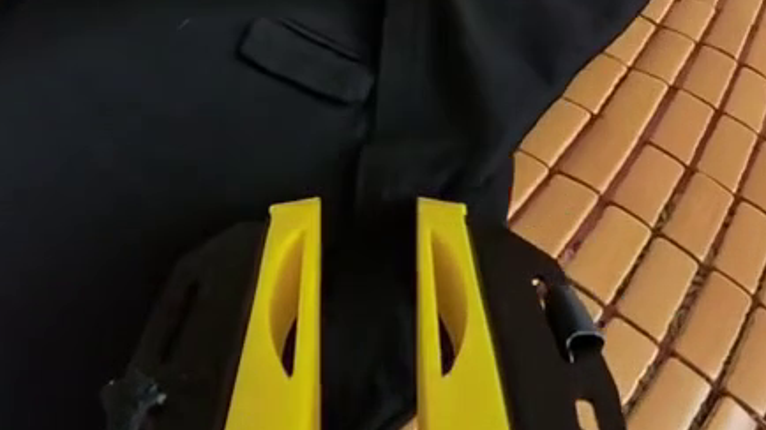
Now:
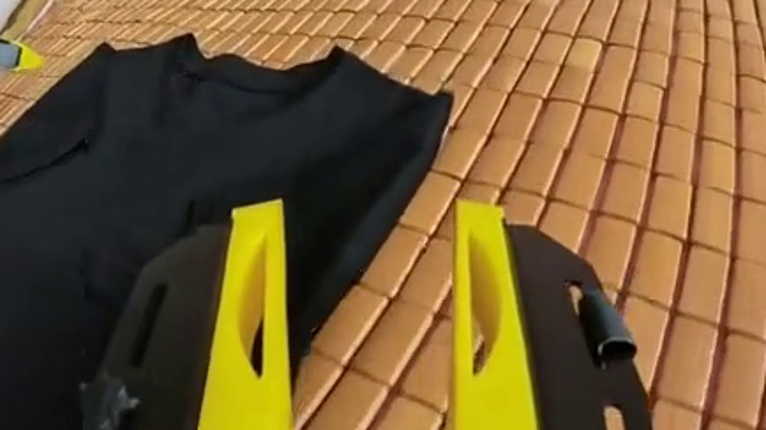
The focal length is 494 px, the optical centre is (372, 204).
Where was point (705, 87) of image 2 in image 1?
out of view
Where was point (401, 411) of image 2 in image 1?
[612, 222]
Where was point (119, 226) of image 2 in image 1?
[278, 1]
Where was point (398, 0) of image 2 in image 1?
out of view
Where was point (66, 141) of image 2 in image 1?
out of view
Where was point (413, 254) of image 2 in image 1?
[617, 79]
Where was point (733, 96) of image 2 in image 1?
out of view
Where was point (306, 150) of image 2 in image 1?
out of view
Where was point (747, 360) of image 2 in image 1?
out of view
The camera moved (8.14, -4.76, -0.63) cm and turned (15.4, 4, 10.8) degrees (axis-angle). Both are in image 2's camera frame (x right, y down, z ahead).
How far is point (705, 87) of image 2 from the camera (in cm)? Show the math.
Match in image 1: out of view, so can't triangulate
Depth by eye ≈ 30.5 cm
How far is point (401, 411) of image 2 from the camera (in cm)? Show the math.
Match in image 1: (612, 222)
Lens distortion: too large to triangulate
Depth by eye ≈ 20.5 cm
